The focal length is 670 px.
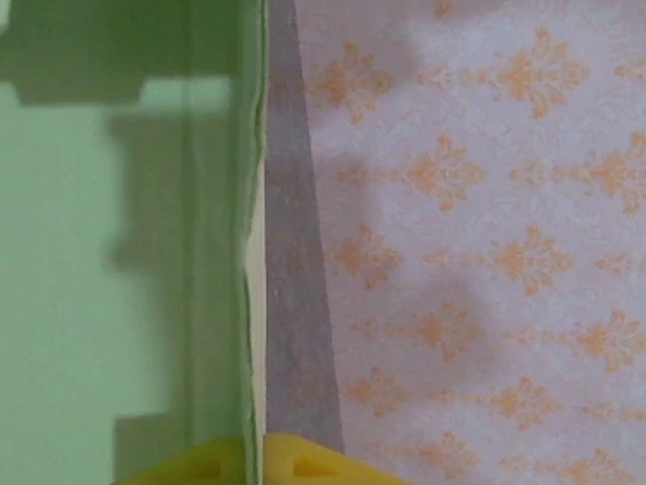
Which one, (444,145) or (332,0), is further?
(444,145)

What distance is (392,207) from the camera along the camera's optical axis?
0.52 meters

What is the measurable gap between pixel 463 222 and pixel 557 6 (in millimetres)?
165

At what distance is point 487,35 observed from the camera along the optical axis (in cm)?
44.2

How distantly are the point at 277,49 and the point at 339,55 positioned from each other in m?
0.06

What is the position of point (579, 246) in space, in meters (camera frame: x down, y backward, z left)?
(0.003, -0.506, -0.184)

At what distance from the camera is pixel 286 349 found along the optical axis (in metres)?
0.46

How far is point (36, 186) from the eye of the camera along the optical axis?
0.11 m

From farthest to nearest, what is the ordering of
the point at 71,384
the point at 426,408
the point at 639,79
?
the point at 426,408, the point at 639,79, the point at 71,384

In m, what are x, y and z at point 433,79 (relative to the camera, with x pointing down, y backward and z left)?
(-0.111, -0.464, -0.075)

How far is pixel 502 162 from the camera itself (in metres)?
0.48

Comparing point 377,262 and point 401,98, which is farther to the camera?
point 377,262

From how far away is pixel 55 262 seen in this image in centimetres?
11.3

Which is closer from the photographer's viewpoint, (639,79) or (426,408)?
(639,79)

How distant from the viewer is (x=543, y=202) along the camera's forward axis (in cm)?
49.4

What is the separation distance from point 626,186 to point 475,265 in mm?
119

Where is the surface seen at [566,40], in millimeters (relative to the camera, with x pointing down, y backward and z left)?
(-128, -435, -153)

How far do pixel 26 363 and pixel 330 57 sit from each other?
38.7cm

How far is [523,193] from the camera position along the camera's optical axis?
0.49 m

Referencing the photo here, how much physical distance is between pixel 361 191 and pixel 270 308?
0.461 feet

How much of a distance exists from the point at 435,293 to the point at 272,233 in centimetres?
18.6

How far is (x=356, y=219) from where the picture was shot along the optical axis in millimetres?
532

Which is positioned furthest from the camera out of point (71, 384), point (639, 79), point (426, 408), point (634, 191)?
point (426, 408)
